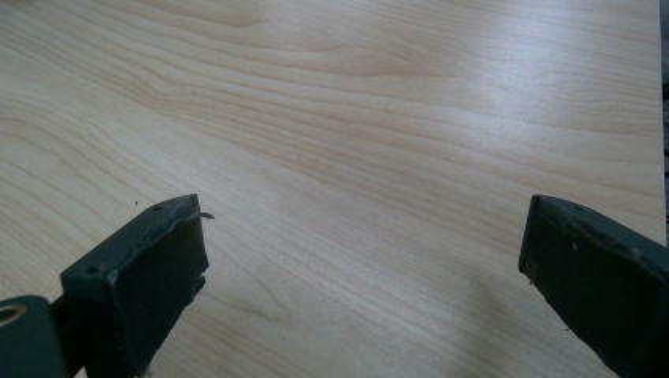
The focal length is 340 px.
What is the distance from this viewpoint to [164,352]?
9.7cm

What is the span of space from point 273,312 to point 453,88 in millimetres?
126

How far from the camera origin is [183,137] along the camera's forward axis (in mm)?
143

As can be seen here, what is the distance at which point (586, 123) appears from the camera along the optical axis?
14.8cm

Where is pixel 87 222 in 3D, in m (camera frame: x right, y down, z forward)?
(-0.087, 0.012, 0.120)

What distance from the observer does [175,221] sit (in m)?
0.076

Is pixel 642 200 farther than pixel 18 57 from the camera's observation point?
No

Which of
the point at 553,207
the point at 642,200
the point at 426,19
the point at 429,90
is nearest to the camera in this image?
the point at 553,207

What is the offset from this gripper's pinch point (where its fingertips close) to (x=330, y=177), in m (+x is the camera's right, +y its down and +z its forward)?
(-0.010, -0.011, 0.019)

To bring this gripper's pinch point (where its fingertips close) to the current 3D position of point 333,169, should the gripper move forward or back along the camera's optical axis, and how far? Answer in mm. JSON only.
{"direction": "forward", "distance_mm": 21}

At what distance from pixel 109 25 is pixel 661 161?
27.4 cm

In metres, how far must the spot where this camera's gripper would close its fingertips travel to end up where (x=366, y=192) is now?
0.016

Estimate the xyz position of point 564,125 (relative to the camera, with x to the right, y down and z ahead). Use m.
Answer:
(0.100, -0.028, 0.147)

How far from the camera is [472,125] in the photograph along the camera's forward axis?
0.147 metres

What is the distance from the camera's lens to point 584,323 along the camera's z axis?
7.1 cm

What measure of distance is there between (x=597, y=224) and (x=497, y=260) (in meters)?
0.045

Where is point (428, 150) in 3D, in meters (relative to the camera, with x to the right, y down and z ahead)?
(0.038, -0.016, 0.139)

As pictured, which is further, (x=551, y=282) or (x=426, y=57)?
(x=426, y=57)

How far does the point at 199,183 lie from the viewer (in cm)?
13.0

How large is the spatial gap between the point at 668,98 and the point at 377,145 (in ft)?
0.459

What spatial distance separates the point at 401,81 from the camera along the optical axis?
163 millimetres

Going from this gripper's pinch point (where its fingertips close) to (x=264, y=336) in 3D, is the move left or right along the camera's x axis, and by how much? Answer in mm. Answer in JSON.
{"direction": "left", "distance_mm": 29}

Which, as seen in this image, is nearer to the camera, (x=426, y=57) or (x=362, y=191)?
(x=362, y=191)

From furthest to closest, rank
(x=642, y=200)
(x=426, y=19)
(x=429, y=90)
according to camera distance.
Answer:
(x=426, y=19)
(x=429, y=90)
(x=642, y=200)

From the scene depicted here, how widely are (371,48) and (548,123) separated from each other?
91 mm

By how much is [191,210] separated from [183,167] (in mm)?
58

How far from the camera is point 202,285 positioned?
0.338 ft
